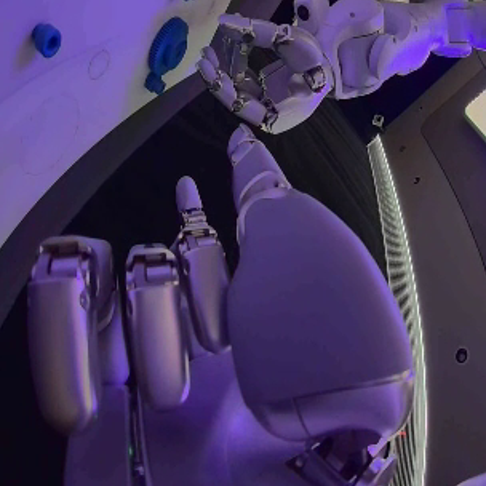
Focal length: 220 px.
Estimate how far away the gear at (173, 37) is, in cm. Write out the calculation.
Real size ≈ 5.9 cm
Edge pixels: (156, 72), (183, 19)
Size in pixels = √((183 - 156)² + (72 - 19)²) = 59 px
Depth = focal length × real size / size in pixels = 220 × 5.9 / 59 = 22.0 cm
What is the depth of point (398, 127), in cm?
217.4
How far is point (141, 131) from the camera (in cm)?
34.2
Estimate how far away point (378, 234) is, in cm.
167.4
